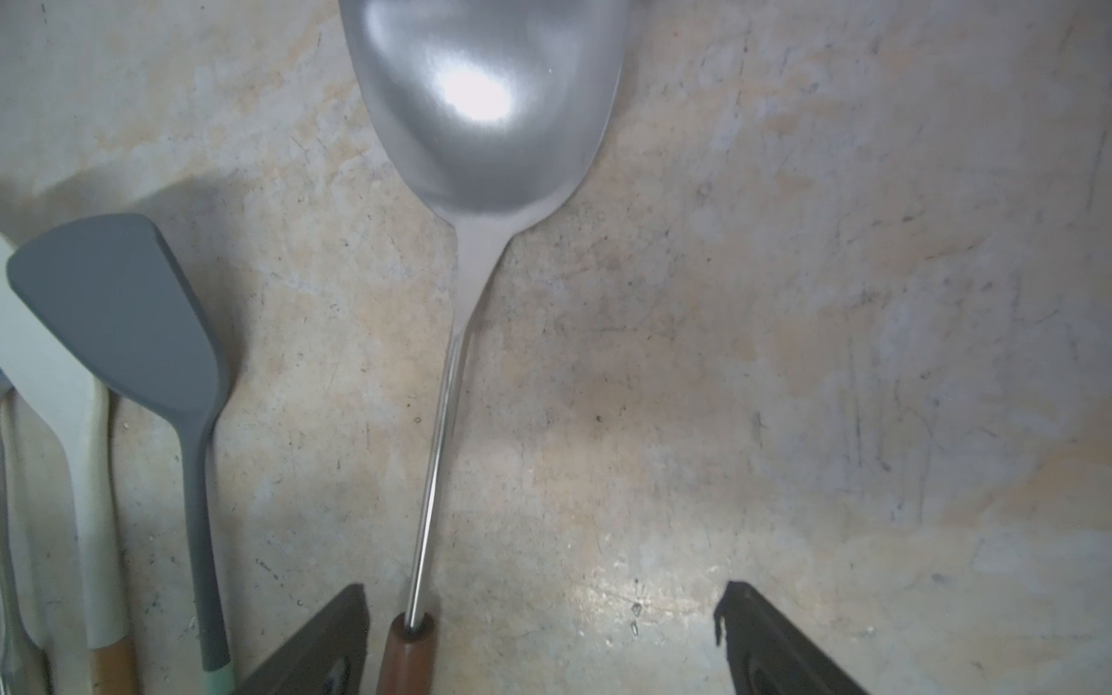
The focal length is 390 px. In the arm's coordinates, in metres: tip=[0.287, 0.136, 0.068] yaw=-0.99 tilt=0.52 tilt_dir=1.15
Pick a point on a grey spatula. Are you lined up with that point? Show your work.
Grey spatula: pixel (98, 278)
Going straight down, the gripper lands at: (595, 507)
Error right in the image ~ -0.208 m
Error up in the image ~ 0.085 m
Image right, in the arm's axes = (cos(yaw), sin(yaw)) = (cos(-0.99), sin(-0.99)) = (0.549, -0.836)
Image up, in the arm's axes = (-sin(yaw), cos(yaw)) = (0.836, 0.549)
Move = error right * image right + error up * image up = -0.208 * (0.549, -0.836) + 0.085 * (0.836, 0.549) = (-0.043, 0.221) m
Goal = tip + move = (0.287, 0.136) + (-0.043, 0.221) = (0.244, 0.357) m
Length of the move = sqrt((-0.043)**2 + 0.221**2) = 0.225 m
Lined up (within 0.02 m)? 0.225 >= 0.02, so no
